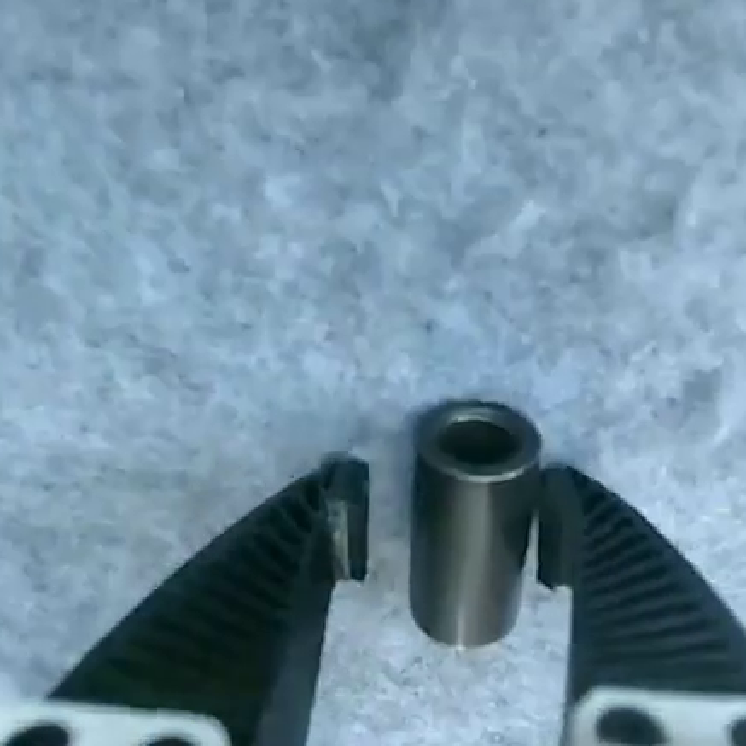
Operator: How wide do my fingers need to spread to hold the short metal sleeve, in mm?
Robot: 17 mm
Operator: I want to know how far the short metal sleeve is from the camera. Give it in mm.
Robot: 108 mm
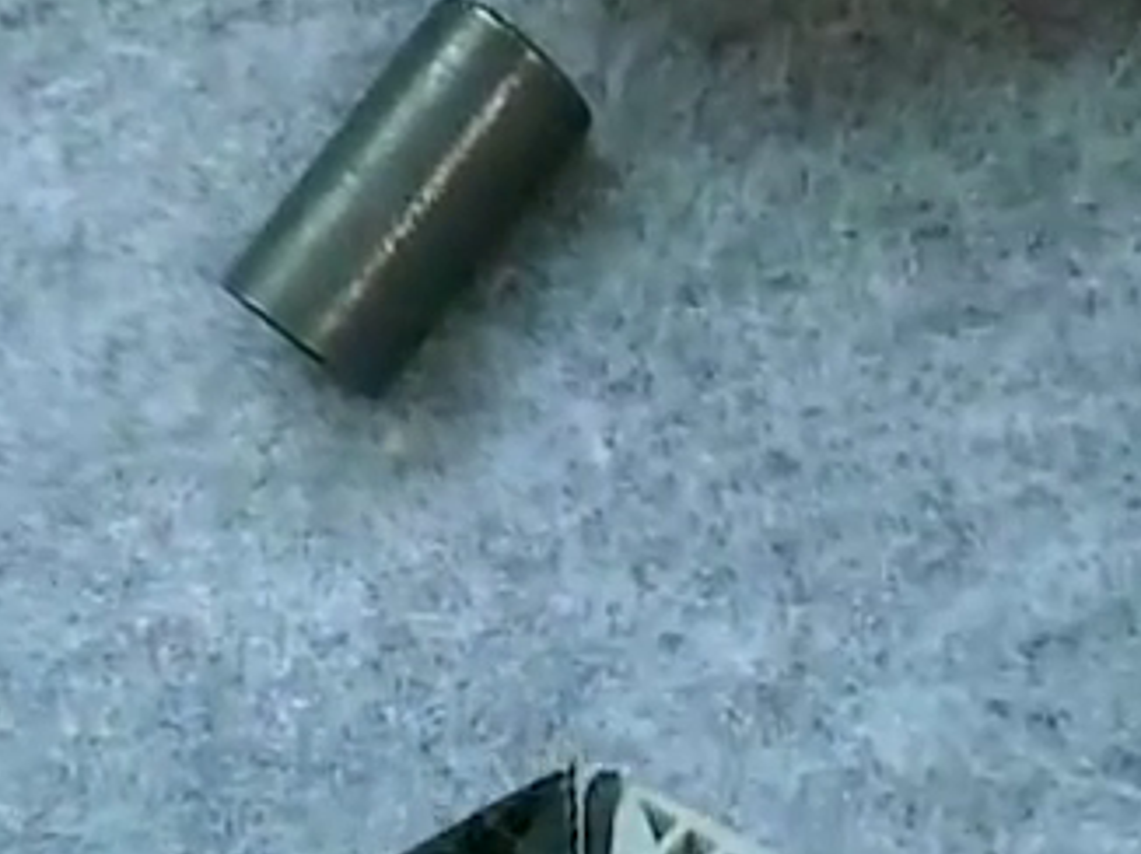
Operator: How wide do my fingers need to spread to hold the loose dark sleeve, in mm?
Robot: 17 mm
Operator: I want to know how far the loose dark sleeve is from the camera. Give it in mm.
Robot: 139 mm
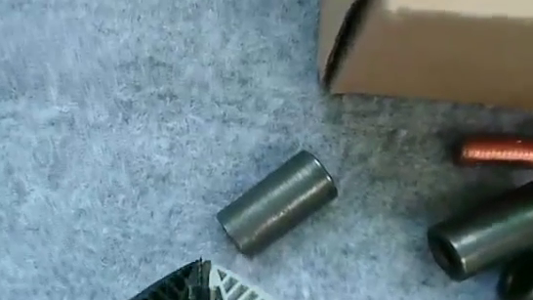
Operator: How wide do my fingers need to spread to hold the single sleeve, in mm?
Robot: 16 mm
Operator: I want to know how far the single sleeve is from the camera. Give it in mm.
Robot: 125 mm
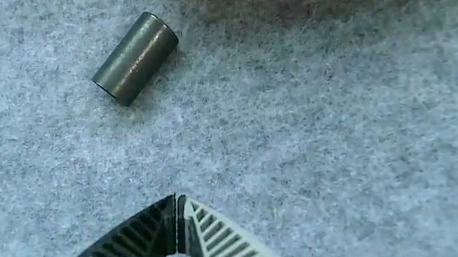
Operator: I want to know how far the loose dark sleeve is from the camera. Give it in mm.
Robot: 138 mm
